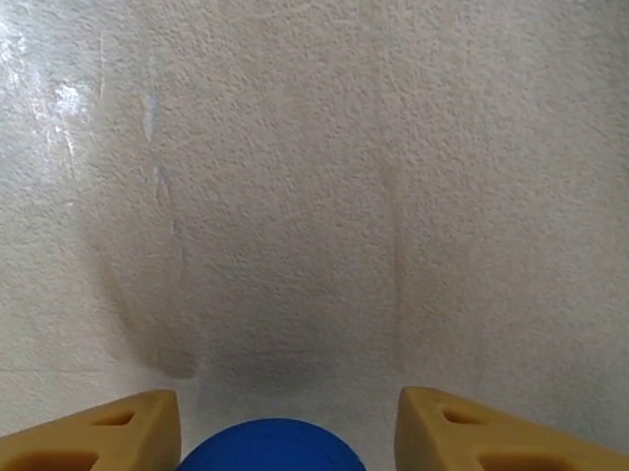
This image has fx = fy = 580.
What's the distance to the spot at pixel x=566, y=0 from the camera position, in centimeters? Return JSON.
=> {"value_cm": 7}
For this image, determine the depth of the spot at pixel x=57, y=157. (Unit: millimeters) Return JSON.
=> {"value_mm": 76}
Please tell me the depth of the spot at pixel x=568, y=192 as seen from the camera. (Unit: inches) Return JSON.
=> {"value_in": 3}
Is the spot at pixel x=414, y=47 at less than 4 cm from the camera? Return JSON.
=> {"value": false}
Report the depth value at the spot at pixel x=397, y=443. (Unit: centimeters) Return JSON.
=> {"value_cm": 10}
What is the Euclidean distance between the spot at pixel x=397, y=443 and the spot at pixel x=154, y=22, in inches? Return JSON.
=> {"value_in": 3}
